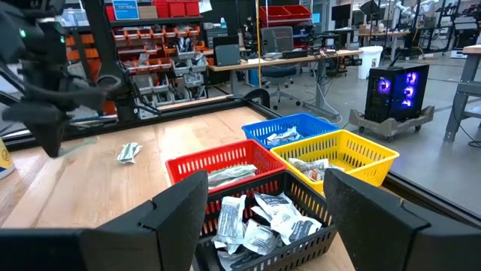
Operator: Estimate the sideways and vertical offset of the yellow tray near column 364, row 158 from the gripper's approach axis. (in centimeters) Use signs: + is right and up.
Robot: [19, -11]
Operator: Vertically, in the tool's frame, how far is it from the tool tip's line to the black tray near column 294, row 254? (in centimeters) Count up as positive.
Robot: -14
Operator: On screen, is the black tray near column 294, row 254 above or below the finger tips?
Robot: below
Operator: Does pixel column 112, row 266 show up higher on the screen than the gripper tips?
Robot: no
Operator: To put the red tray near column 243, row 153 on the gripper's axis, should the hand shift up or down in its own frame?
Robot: down
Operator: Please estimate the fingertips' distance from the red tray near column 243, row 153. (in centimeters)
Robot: 31
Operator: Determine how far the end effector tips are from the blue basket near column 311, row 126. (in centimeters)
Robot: 42
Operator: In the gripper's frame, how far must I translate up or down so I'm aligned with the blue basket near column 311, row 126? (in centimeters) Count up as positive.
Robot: -10
